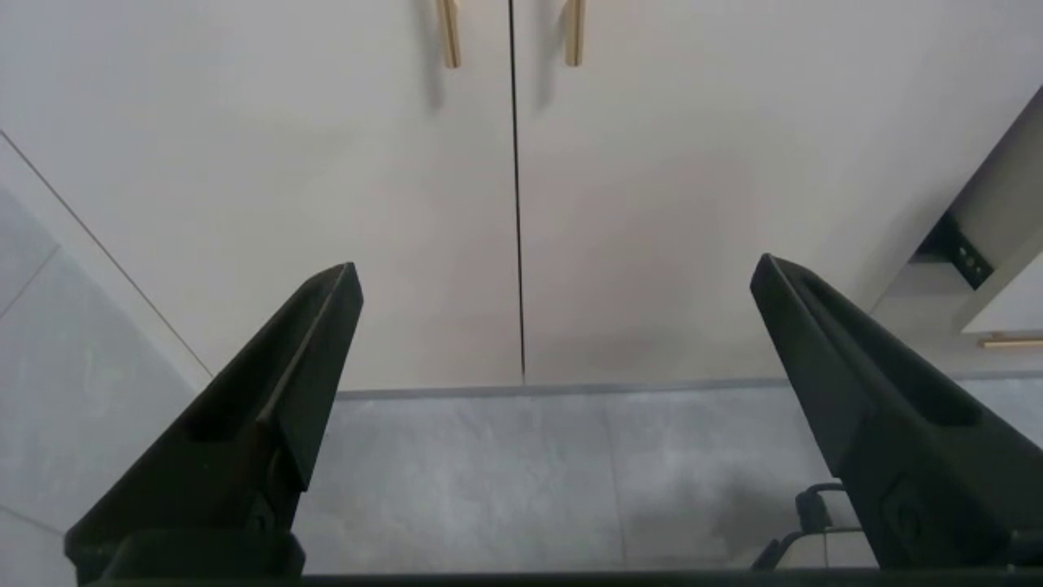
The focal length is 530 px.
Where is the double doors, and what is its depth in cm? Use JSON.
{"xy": [654, 194], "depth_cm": 45.5}
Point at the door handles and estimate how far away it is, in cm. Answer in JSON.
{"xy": [447, 33], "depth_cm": 32.0}
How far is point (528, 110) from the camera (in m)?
0.390
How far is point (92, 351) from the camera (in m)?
0.513
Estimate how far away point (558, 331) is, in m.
0.593
